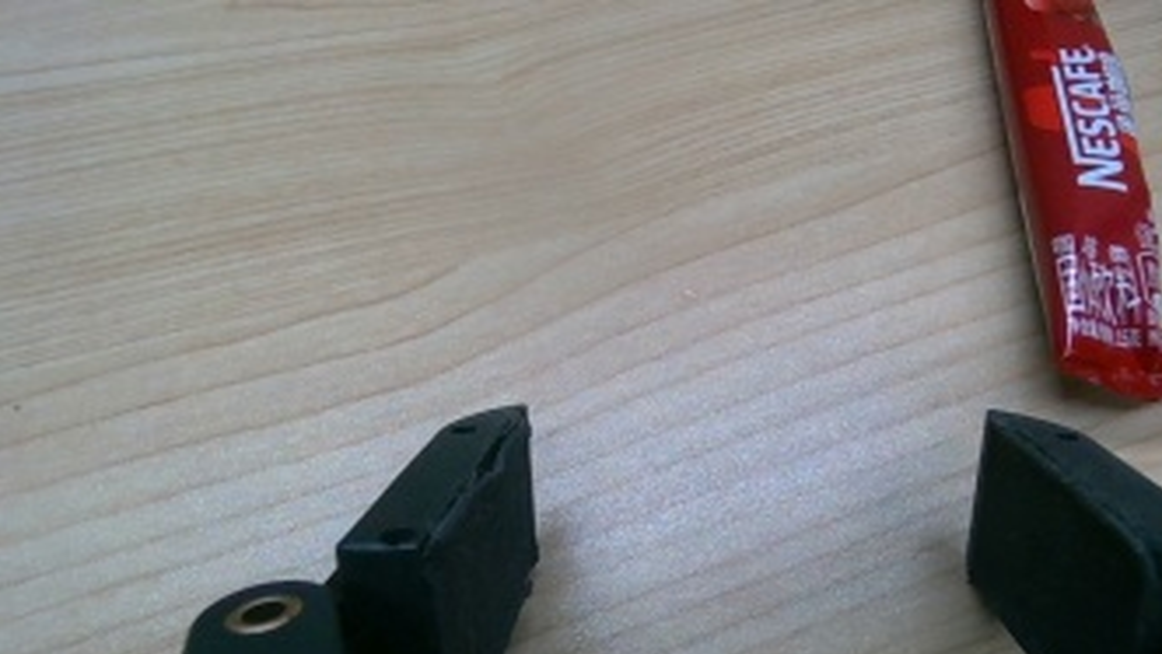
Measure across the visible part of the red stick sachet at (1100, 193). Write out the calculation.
Actual size ~ 2.0 cm
Endpoints: (1026, 221), (1144, 178)
Size in the image = sqrt((1144 - 1026)**2 + (221 - 178)**2) = 126 px
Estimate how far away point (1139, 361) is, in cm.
11.5
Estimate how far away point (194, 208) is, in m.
0.141
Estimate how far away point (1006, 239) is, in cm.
13.9
